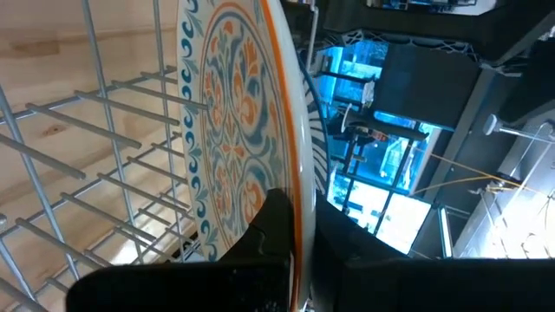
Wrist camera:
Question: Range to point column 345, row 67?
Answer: 3.974 m

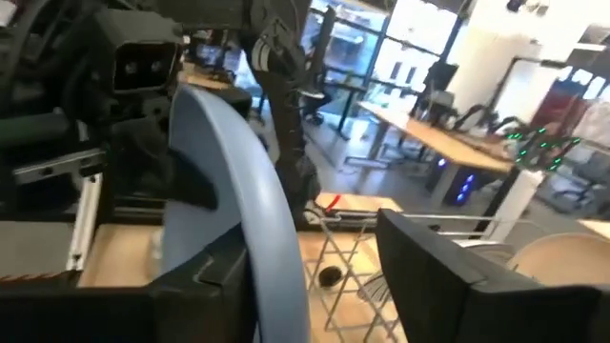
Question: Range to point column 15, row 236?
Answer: 0.461 m

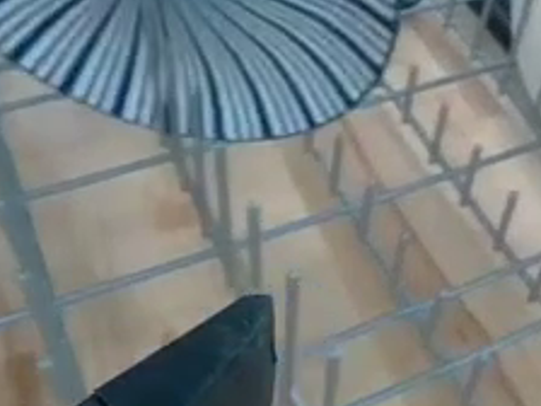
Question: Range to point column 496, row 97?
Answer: 0.502 m

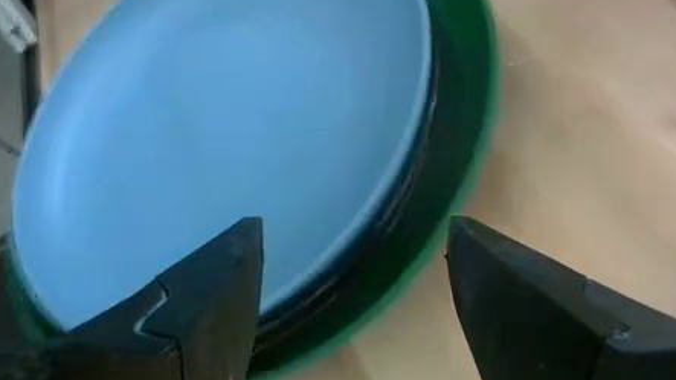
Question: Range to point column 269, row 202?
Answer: 0.191 m

